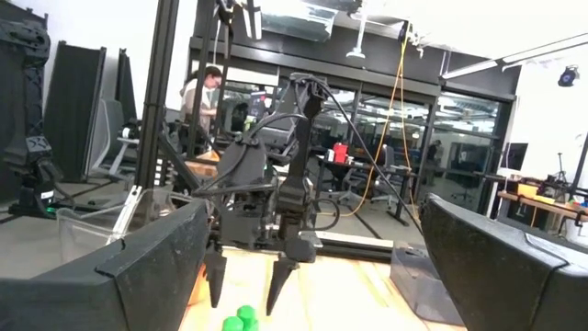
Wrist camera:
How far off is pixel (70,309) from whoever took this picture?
0.048 m
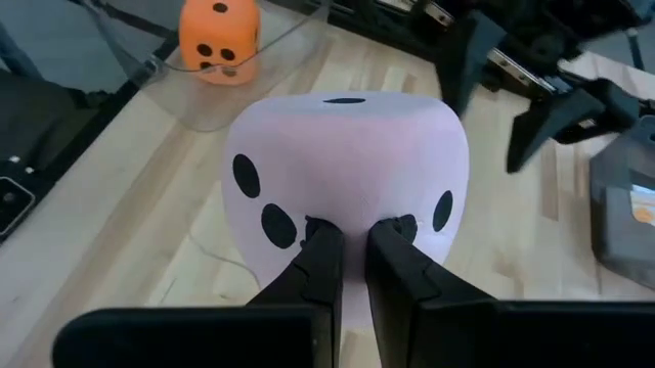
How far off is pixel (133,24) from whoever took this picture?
0.434 m
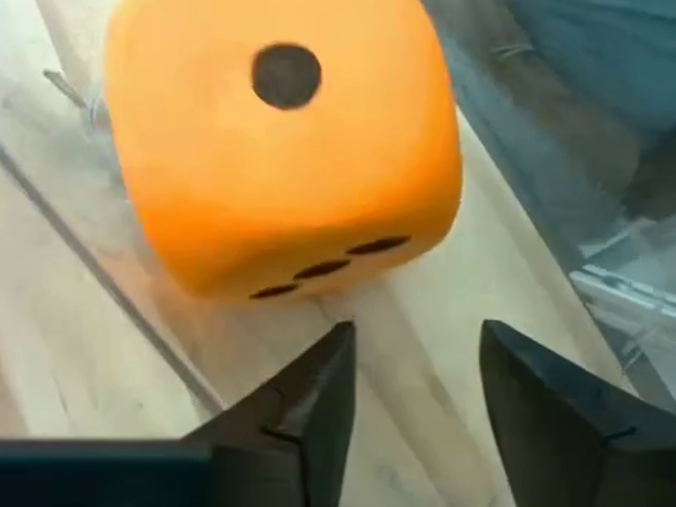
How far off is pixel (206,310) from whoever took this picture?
0.179 m
